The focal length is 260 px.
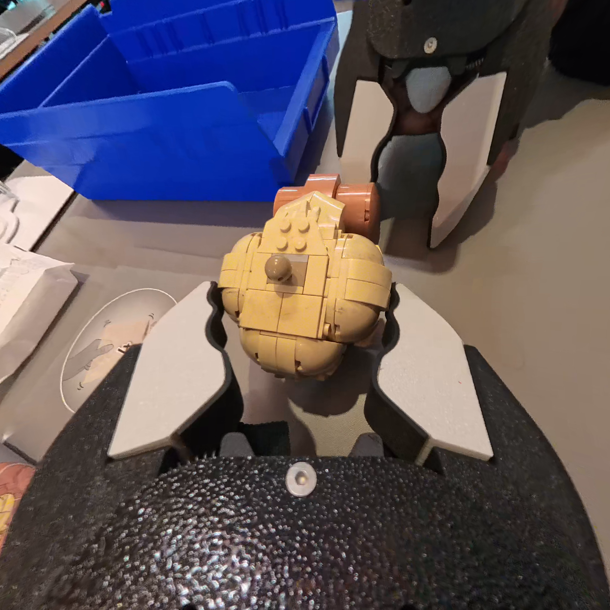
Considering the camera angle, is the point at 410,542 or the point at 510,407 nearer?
the point at 410,542

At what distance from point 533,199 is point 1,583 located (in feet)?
0.923

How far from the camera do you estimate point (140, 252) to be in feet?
0.839

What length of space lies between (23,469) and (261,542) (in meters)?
0.220

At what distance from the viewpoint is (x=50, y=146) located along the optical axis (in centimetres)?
23.3

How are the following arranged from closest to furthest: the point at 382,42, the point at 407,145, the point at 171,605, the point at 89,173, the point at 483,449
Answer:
the point at 171,605
the point at 483,449
the point at 382,42
the point at 407,145
the point at 89,173

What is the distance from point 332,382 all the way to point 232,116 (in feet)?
0.595

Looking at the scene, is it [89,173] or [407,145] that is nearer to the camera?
[407,145]

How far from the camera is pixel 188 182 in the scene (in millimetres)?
241

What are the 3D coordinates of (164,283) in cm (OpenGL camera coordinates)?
(-12.7, 1.9, -23.1)

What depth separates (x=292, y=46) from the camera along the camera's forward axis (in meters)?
0.282

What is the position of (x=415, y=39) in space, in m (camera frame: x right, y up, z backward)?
(0.056, 0.135, -0.130)

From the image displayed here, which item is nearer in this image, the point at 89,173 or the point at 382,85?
the point at 382,85

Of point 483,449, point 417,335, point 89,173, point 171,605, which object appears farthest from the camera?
point 89,173

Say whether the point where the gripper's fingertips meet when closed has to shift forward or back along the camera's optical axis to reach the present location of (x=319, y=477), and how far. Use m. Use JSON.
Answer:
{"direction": "back", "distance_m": 0.093}

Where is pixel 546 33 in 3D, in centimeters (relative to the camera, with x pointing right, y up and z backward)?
(10.8, 12.2, -11.5)

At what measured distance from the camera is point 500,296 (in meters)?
0.162

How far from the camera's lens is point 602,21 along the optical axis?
18.3cm

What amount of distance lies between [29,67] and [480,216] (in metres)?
0.449

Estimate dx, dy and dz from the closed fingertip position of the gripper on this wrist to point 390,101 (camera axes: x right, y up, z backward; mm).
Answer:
(50, 106, -6)

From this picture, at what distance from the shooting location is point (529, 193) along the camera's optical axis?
18.6 cm

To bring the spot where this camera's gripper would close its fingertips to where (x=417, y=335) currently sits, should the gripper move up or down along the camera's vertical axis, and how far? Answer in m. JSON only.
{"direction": "down", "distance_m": 0.022}

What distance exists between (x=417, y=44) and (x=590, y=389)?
7.79 inches

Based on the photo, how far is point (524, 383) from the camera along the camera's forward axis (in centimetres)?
14.0

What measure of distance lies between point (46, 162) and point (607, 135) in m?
0.493

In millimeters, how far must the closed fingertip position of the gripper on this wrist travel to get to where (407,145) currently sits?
188

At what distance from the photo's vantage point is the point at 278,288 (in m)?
0.104
